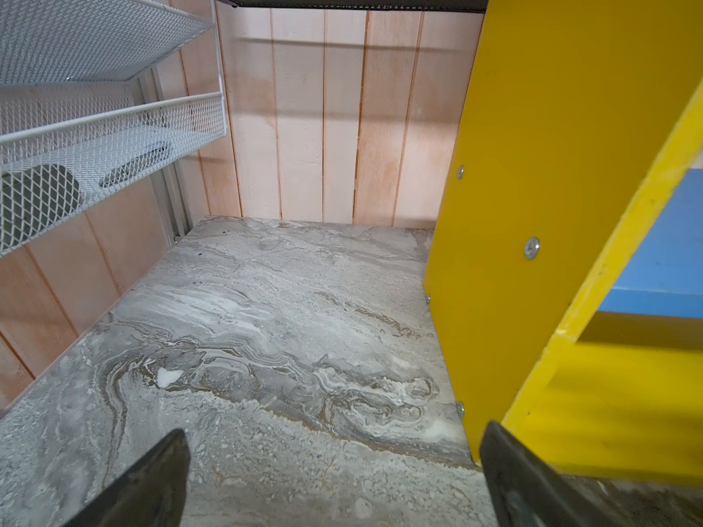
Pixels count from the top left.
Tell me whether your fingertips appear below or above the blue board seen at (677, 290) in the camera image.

Below.

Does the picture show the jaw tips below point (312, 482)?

No.

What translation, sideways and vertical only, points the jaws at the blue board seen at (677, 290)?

Right 14.0 centimeters, up 2.7 centimeters.

